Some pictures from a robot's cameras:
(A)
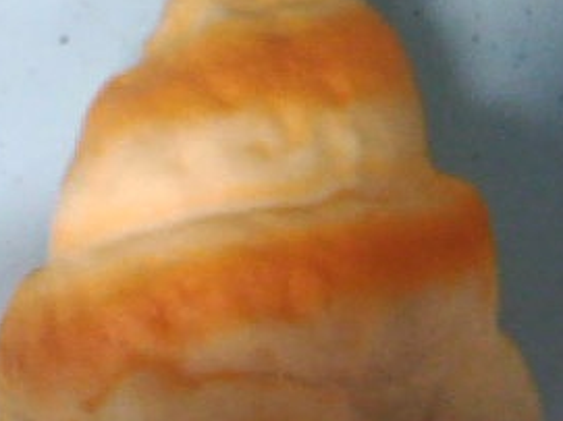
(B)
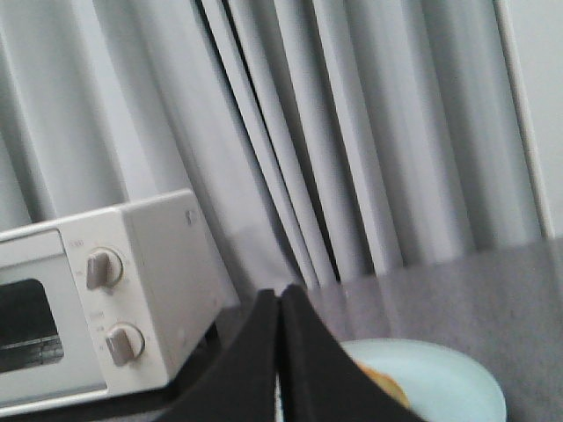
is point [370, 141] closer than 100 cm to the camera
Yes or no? Yes
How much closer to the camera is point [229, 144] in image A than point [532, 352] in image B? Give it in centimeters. 26.2 cm
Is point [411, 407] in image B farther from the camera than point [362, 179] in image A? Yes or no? Yes
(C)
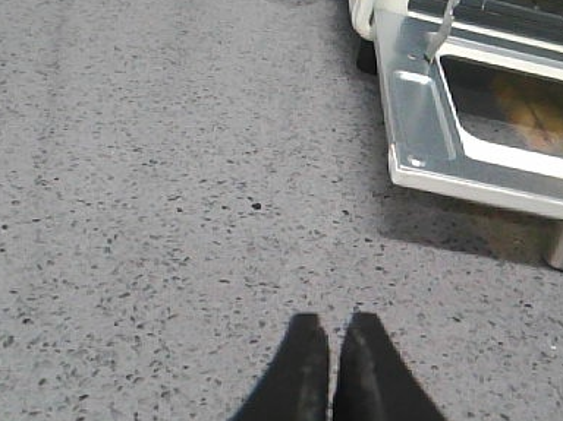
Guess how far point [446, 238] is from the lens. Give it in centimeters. Roughly 28.5 cm
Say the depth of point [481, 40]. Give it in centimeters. Roughly 37.4 cm
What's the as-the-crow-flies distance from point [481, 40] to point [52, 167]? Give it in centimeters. Roughly 22.8 cm
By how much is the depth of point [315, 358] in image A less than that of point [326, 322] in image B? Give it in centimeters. 44.3 cm
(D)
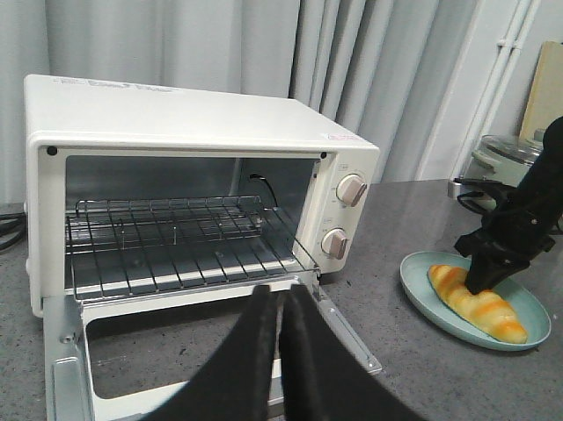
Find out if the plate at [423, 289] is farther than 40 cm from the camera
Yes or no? Yes
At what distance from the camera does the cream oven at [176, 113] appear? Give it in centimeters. Roughly 46.1 cm
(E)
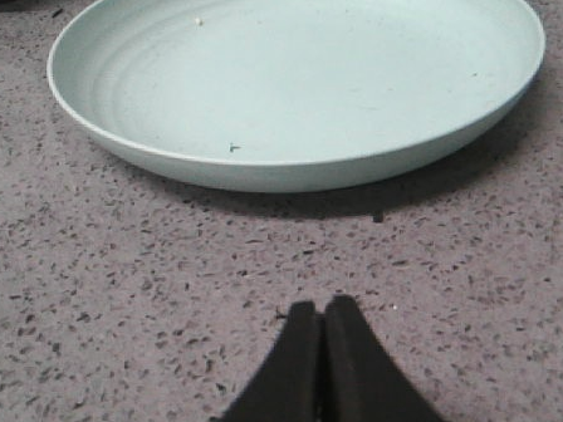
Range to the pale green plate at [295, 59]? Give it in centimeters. Roughly 28.5 cm
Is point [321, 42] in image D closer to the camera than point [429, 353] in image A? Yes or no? No
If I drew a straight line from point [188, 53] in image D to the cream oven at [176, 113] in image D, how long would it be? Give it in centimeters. Roughly 23.2 cm
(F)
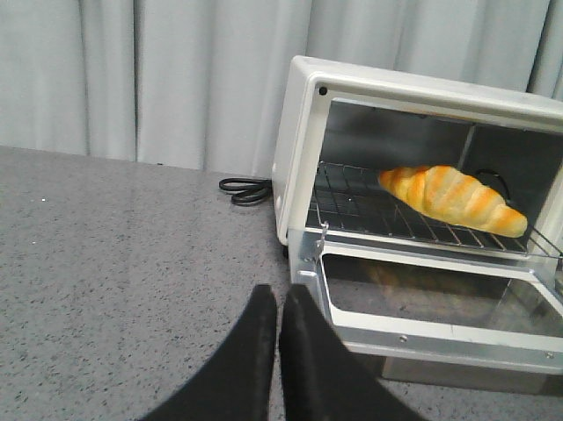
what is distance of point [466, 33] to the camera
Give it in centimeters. Roughly 66.4 cm
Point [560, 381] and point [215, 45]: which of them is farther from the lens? Point [215, 45]
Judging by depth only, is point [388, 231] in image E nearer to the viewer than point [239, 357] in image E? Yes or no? No
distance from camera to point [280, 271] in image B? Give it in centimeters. Roughly 71.5 cm
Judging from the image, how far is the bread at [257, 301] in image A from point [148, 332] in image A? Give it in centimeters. Roughly 1.3 cm
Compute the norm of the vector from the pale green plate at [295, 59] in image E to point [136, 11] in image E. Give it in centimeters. Roughly 8.3 cm
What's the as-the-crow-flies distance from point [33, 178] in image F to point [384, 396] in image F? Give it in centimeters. Roughly 62.6 cm
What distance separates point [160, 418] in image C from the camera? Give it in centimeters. Roughly 19.4 cm
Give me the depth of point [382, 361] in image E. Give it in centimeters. Roughly 8.9 cm
